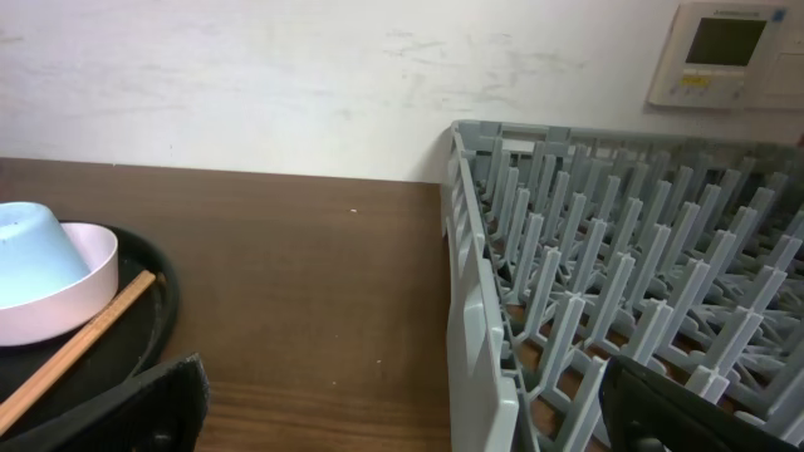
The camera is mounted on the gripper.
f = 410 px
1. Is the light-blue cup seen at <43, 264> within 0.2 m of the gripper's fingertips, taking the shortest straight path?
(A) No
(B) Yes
A
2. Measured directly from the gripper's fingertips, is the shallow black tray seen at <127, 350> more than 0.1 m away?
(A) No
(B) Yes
B
